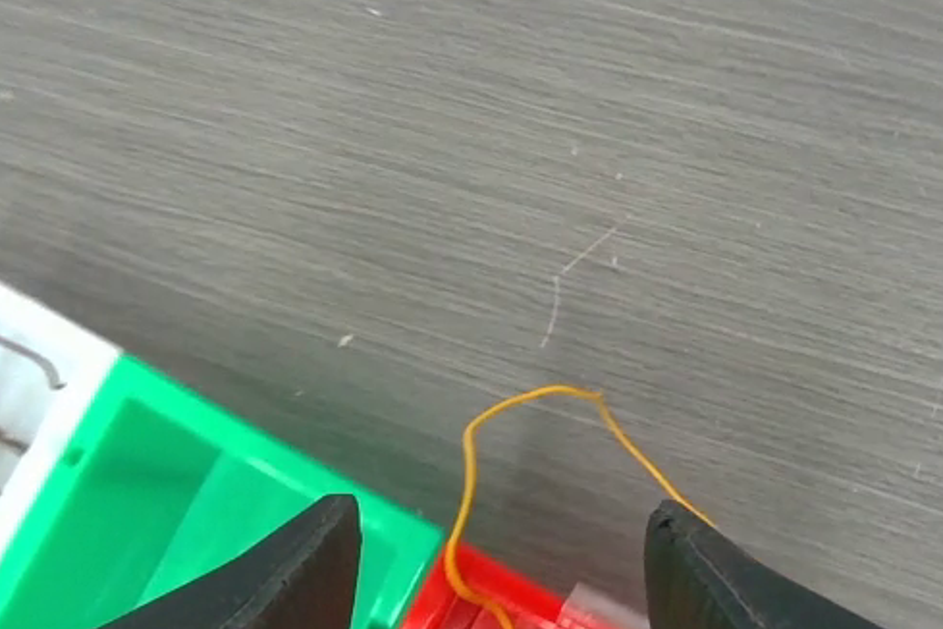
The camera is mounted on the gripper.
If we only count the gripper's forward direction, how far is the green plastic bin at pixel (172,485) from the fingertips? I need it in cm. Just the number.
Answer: 9.7
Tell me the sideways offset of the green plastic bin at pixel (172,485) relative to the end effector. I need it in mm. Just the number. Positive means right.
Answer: -124
